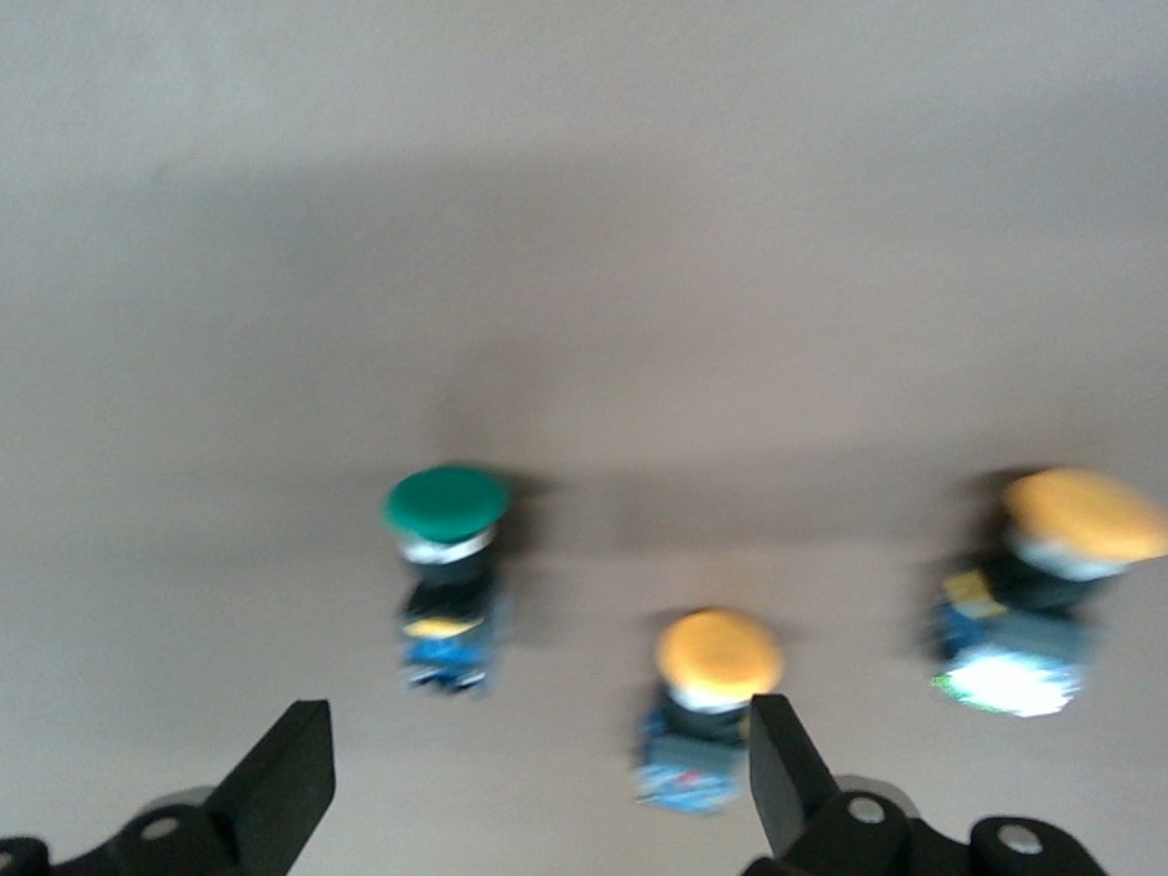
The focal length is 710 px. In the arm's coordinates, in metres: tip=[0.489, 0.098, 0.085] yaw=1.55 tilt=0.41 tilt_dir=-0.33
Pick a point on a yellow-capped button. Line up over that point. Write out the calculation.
Yellow-capped button: pixel (1081, 510)
Where the gripper would land: (593, 500)
Offset right in the image ≈ 0.146 m
Offset up in the image ≈ 0.017 m
Image right, in the arm's axes = (cos(yaw), sin(yaw)) = (cos(1.55), sin(1.55)) = (0.021, 1.000)
Image up, in the arm's axes = (-sin(yaw), cos(yaw)) = (-1.000, 0.021)
Move = offset right × image right + offset up × image up = 0.146 × (0.021, 1.000) + 0.017 × (-1.000, 0.021) = (-0.014, 0.146) m
Goal = tip + move = (0.489, 0.098) + (-0.014, 0.146) = (0.475, 0.244) m
Length of the move = √((-0.014)² + 0.146²) = 0.147 m
Lined up before moving (within 0.02 m)? 0.147 ≥ 0.02, so no
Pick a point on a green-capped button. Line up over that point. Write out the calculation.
Green-capped button: pixel (448, 502)
Where the gripper would land: (593, 500)
Offset right in the image ≈ -0.045 m
Offset up in the image ≈ 0.010 m
Image right, in the arm's axes = (cos(yaw), sin(yaw)) = (cos(1.55), sin(1.55)) = (0.021, 1.000)
Image up, in the arm's axes = (-sin(yaw), cos(yaw)) = (-1.000, 0.021)
Move = offset right × image right + offset up × image up = -0.045 × (0.021, 1.000) + 0.010 × (-1.000, 0.021) = (-0.011, -0.045) m
Goal = tip + move = (0.489, 0.098) + (-0.011, -0.045) = (0.478, 0.053) m
Length of the move = √((-0.011)² + (-0.045)²) = 0.046 m
Lined up before moving (within 0.02 m)? 0.046 ≥ 0.02, so no
